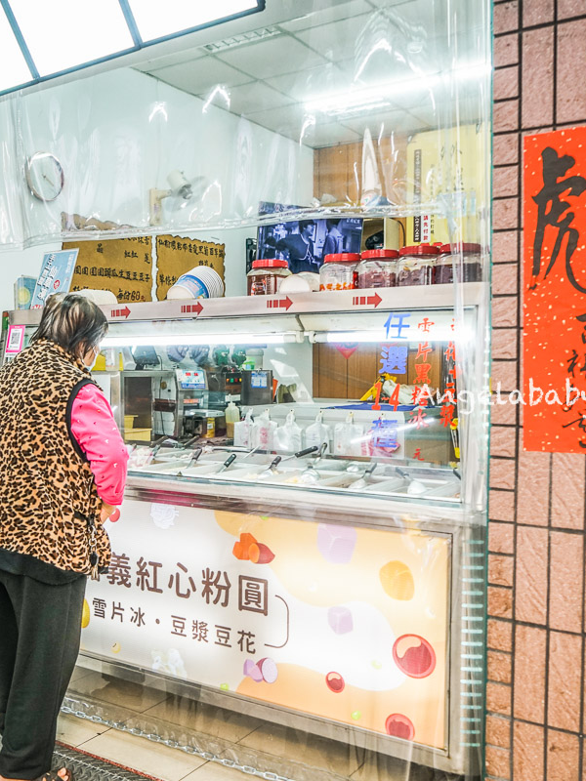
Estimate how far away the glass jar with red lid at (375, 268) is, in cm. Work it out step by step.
Edges: (357, 268), (397, 268)
Physical span ≈ 13.9 cm
Span in the image = 397 - 357 = 40 px
Focal length ≈ 730 px
Distance = focal length * physical span / span in the image = 730 * 13.9 / 40 = 253.7 cm
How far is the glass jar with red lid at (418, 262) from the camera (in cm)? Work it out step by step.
Edges: (398, 251), (440, 251)
Physical span ≈ 13.9 cm
Span in the image = 440 - 398 = 42 px
Distance = focal length * physical span / span in the image = 730 * 13.9 / 42 = 241.6 cm
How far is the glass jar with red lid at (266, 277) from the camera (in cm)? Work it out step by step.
Edges: (247, 272), (291, 272)
Physical span ≈ 17.2 cm
Span in the image = 291 - 247 = 44 px
Distance = focal length * physical span / span in the image = 730 * 17.2 / 44 = 285.4 cm
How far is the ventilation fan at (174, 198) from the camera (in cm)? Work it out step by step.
Edges: (149, 214), (206, 178)
Physical span ≈ 25.3 cm
Span in the image = sqrt((206 - 149)^2 + (214 - 178)^2) = 67 px
Distance = focal length * physical span / span in the image = 730 * 25.3 / 67 = 275.7 cm
